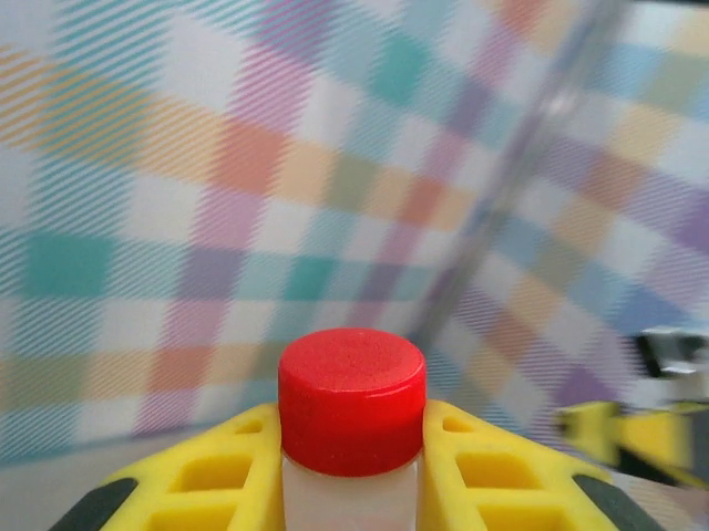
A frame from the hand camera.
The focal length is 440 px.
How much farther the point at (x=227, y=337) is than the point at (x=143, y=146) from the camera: 0.224 metres.
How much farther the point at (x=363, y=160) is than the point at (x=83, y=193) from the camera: 0.201 metres.
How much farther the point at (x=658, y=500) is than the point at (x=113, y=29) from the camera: 0.287 metres.
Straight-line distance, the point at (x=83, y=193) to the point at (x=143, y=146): 0.081 metres.
